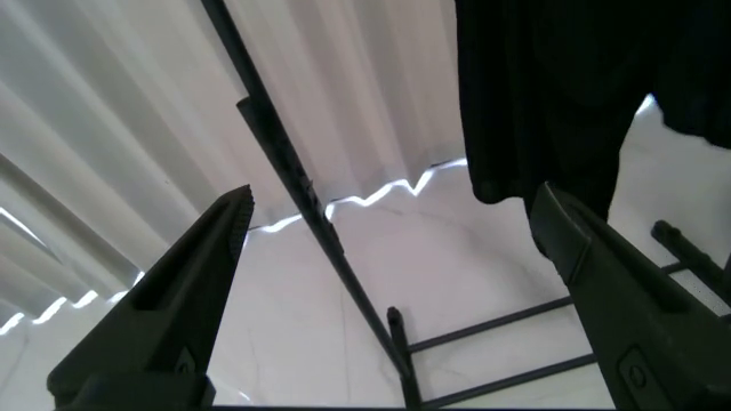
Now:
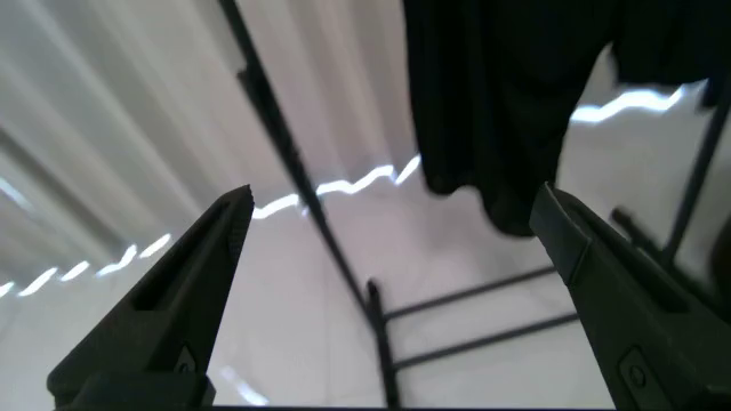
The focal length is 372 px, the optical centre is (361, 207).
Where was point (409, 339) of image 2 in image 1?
[437, 375]
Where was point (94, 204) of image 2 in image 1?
[100, 231]
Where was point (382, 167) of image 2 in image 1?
[396, 181]
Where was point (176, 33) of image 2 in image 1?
[177, 52]
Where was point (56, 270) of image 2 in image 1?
[65, 299]
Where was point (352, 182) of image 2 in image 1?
[365, 196]
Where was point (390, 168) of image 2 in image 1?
[404, 183]
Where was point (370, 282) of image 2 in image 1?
[391, 310]
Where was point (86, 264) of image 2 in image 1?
[96, 292]
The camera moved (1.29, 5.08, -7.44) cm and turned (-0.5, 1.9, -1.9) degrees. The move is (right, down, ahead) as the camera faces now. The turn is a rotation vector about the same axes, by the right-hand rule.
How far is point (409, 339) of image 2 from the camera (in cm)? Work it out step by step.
Same point in image 1: (437, 375)
Lens distortion: small
Corrected for the turn = (437, 375) rotated by (0.5, -1.9, 1.9) degrees = (418, 372)
Shift in y = 372 - 339 = 33 px
Pixels from centre = 372 - 207 = 165 px
Depth = (focal length * move down - pixels from centre * move ahead) / shift = (372 * 5.08 - 165 * (-7.44)) / 33 = (1889.76 - (-1227.6)) / 33 = 3117.36 / 33 = 94.5 cm
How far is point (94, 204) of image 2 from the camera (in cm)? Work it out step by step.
Same point in image 1: (100, 231)
Lens distortion: small
Corrected for the turn = (100, 231) rotated by (0.5, -1.9, 1.9) degrees = (81, 219)
Shift in y = 219 - 204 = 15 px
Pixels from centre = 219 - 207 = 12 px
Depth = (focal length * move down - pixels from centre * move ahead) / shift = (372 * 5.08 - 12 * (-7.44)) / 15 = (1889.76 - (-89.28)) / 15 = 1979.04 / 15 = 131.9 cm
